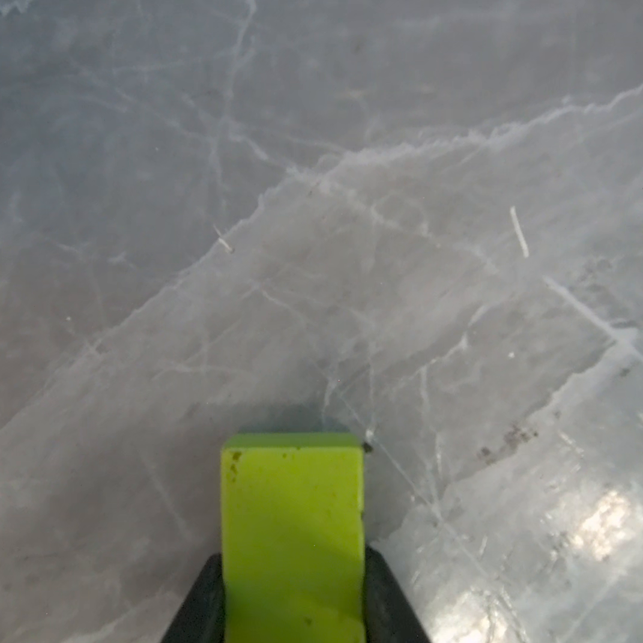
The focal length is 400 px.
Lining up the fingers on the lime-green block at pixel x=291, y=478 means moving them 0.1 inches to the left and 1.0 inches up.
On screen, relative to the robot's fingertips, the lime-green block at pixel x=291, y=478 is higher.
